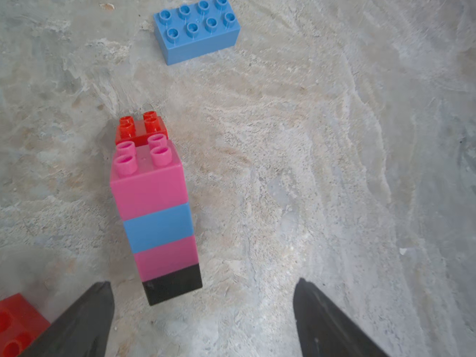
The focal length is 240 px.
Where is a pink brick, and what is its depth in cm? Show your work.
Pixel: (168, 258)
Edge pixels: (137, 268), (196, 249)
Size in the image = √((196 - 137)² + (268 - 249)²) = 62 px
True size ≈ 3.0 cm
Depth = focal length · true size / size in the image = 240 · 3.0 / 62 = 11.6 cm
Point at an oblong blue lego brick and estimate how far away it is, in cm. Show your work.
Pixel: (158, 228)
Edge pixels: (128, 237), (191, 219)
Size in the image = √((191 - 128)² + (237 - 219)²) = 66 px
True size ≈ 3.0 cm
Depth = focal length · true size / size in the image = 240 · 3.0 / 66 = 10.9 cm
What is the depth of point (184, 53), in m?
0.184
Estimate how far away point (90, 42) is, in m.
0.182
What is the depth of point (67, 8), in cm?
18.5
